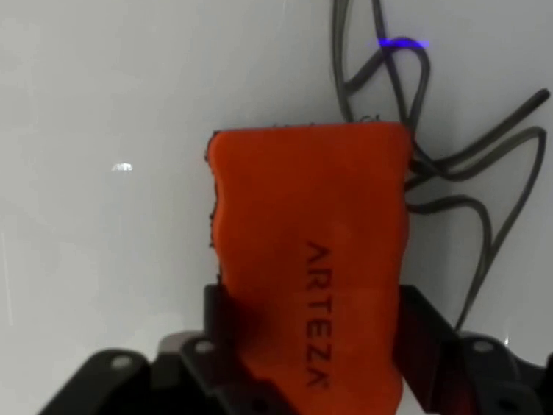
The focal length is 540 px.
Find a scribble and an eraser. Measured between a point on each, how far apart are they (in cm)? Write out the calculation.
Scribble: at (488, 246), depth ≈ 19.0 cm
Eraser: at (312, 213), depth ≈ 14.7 cm
Offset in the image plane ≈ 7.1 cm
Depth offset = 19.0 - 14.7 = 4.3 cm
Distance = √(offset in the image plane² + depth offset²) = √(7.1² + 4.3²) = 8.3 cm
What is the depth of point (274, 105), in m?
0.172
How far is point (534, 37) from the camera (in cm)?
17.2
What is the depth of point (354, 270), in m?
0.150
